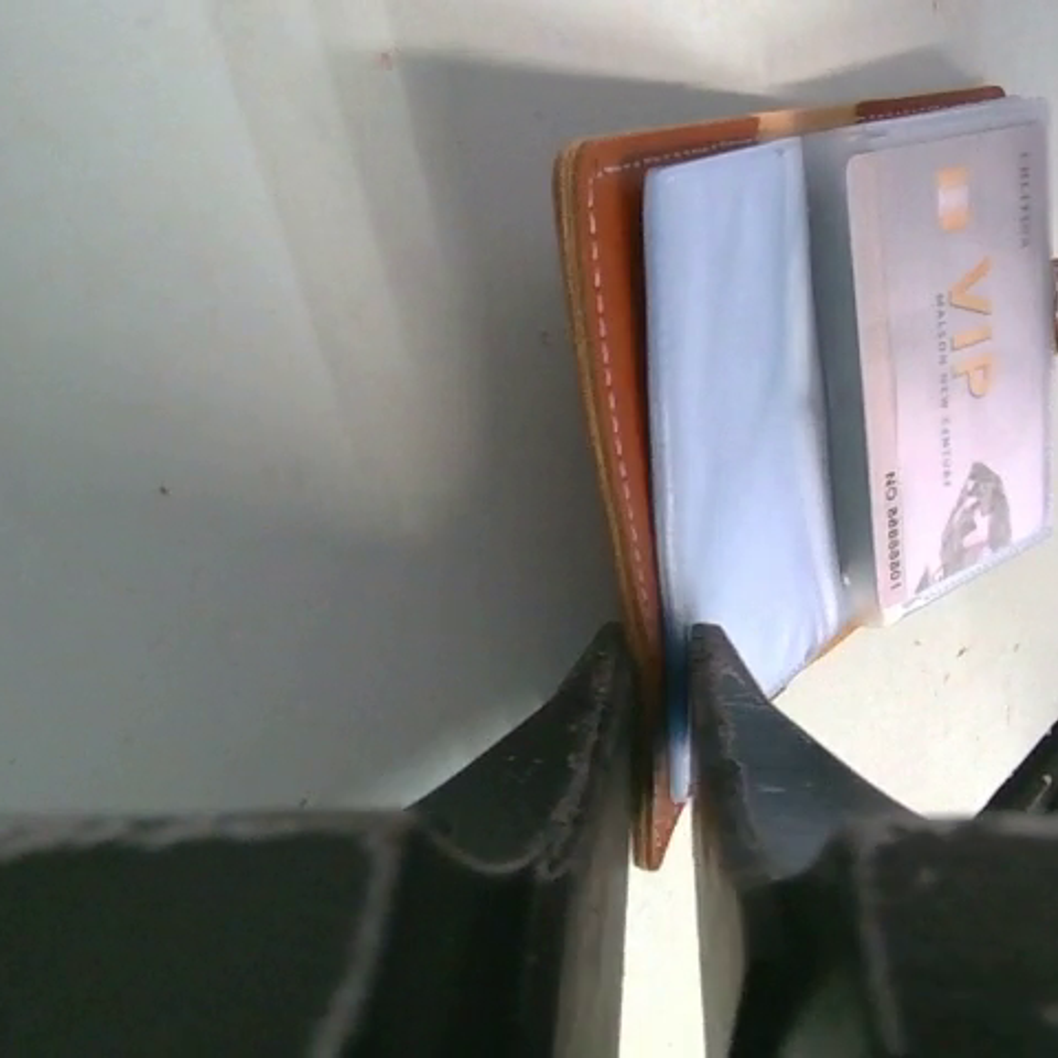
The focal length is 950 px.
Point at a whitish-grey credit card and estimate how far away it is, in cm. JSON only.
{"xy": [948, 199], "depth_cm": 17.3}
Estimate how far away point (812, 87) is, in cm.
17.3
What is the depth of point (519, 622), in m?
0.140
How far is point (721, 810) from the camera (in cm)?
7.9
